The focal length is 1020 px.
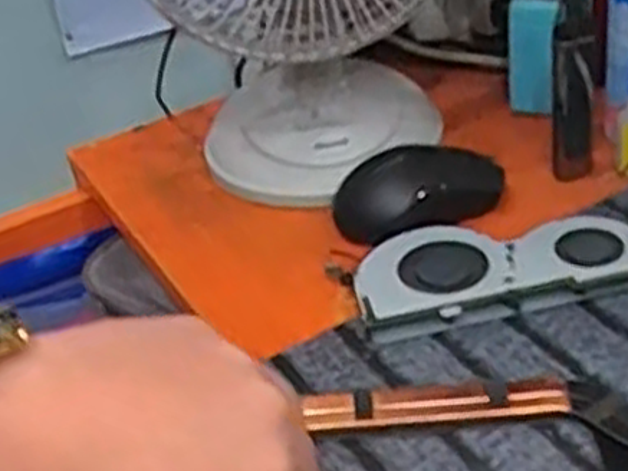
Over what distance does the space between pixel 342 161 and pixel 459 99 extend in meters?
0.145

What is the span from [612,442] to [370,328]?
132mm

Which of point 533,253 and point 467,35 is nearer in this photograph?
point 533,253

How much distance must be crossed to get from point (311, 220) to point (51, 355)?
11.09 inches

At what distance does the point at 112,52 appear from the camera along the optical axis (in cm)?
141.5

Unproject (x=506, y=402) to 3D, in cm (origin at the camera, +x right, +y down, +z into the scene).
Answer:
(8.4, 7.3, 44.2)

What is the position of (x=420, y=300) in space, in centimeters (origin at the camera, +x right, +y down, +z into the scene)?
(5.4, 3.3, 51.7)

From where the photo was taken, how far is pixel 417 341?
495mm

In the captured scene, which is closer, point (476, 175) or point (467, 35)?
point (476, 175)

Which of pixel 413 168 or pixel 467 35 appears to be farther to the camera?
pixel 467 35

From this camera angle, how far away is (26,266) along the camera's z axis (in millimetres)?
708

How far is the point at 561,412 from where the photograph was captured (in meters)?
0.436

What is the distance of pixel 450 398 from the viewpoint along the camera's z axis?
17.71 inches

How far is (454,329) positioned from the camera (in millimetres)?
495

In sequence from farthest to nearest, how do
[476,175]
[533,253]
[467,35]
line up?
[467,35] → [476,175] → [533,253]

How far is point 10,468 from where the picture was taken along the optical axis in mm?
308

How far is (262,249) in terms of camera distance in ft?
1.934

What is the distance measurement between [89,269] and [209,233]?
0.112 metres

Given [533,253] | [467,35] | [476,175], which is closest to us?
[533,253]

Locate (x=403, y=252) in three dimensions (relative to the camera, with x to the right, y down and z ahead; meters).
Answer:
(0.048, 0.009, 0.546)

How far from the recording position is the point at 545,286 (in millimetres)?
509

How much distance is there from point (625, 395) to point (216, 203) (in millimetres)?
293

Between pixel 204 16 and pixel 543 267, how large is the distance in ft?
0.799
